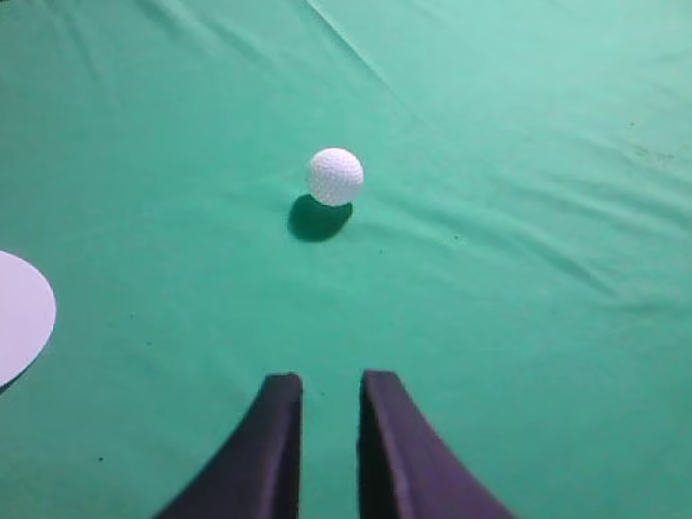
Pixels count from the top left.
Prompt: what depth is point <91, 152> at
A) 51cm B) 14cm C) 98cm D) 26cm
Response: A

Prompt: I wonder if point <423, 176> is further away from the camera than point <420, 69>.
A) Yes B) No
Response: B

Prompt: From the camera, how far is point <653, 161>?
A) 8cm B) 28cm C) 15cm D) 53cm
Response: D

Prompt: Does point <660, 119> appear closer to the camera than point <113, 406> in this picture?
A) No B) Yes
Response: A

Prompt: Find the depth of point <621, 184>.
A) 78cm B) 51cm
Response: B

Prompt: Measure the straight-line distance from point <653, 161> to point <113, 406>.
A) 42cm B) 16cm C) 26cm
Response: A

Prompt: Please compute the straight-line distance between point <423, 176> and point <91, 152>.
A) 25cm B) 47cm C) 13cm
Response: A

